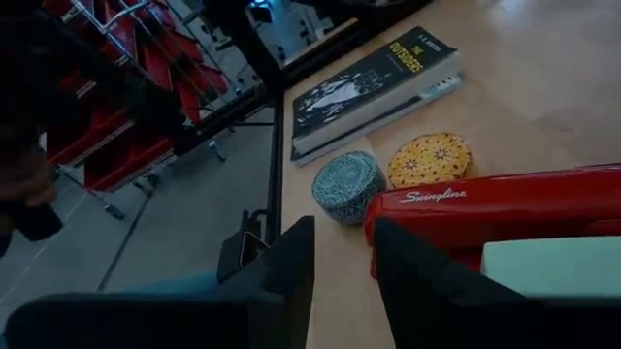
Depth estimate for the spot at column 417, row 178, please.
roughly 0.22 m
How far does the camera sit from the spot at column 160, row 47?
roughly 2.36 m
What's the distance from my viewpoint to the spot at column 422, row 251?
roughly 0.08 m
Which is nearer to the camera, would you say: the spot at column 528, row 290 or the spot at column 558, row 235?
the spot at column 528, row 290
